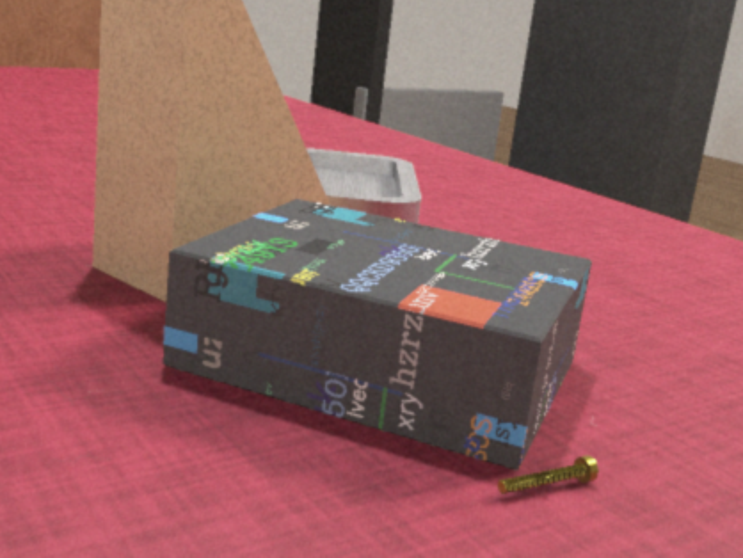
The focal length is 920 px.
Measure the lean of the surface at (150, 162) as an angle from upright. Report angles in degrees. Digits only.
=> 0
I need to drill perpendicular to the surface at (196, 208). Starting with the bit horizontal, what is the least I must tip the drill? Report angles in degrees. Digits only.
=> 0
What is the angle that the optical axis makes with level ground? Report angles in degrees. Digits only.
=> 18
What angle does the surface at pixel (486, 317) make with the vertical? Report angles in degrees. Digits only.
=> 88
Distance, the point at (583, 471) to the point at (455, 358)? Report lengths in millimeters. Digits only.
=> 37
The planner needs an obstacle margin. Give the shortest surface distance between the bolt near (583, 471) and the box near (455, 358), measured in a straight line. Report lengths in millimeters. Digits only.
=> 5
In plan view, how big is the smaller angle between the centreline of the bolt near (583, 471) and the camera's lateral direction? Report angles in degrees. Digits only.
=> 30
